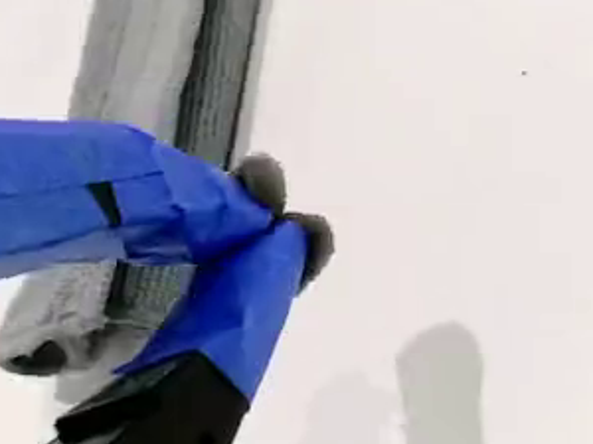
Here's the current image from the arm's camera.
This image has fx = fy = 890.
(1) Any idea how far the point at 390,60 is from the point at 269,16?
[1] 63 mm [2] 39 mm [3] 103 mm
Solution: [1]
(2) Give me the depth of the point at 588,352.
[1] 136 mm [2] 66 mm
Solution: [1]
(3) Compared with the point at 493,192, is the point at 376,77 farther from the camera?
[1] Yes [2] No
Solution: [1]
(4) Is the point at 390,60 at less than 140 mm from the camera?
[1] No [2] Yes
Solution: [1]
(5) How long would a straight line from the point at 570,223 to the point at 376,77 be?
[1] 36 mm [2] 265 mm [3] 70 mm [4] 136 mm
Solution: [3]
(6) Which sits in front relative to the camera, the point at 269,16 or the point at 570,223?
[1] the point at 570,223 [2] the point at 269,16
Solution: [1]
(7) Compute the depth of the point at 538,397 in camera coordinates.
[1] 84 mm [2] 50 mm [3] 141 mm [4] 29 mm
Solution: [3]
